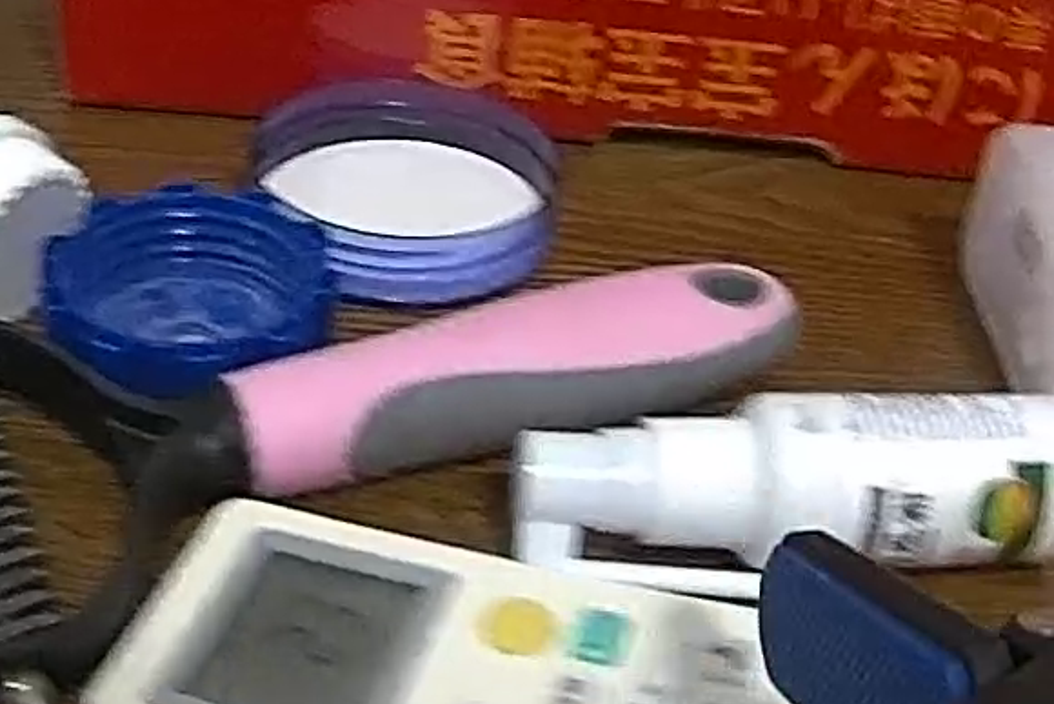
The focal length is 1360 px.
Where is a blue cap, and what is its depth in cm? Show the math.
Position in the image: (186, 288)
Opposite edges: (41, 318), (328, 252)
Apparent size = sqrt((328 - 41)^2 + (318 - 252)^2) = 294 px
True size ≈ 5.3 cm
Distance from the camera = focal length * true size / apparent size = 1360 * 5.3 / 294 = 24.5 cm
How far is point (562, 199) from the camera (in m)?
0.308
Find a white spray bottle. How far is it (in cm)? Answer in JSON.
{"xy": [849, 472], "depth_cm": 19.6}
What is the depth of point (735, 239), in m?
0.296
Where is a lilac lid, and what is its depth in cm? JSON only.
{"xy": [404, 188], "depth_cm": 29.3}
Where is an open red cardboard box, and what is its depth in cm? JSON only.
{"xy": [667, 33], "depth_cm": 30.9}
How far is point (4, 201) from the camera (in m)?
0.238
